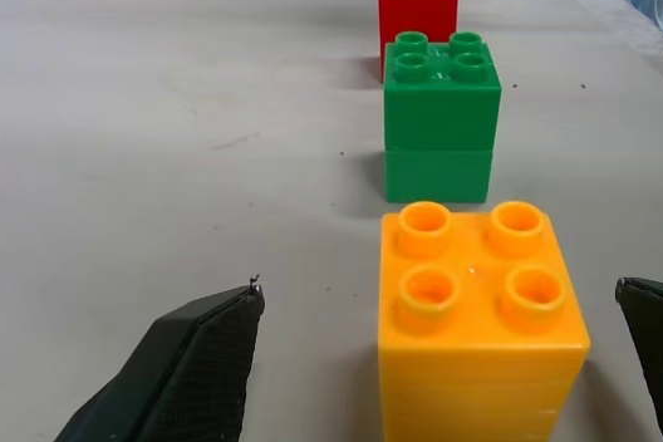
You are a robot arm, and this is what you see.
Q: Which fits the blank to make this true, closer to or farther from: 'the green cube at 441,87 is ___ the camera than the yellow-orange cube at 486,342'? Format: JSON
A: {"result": "farther from"}
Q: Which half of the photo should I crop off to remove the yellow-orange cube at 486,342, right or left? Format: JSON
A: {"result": "right"}
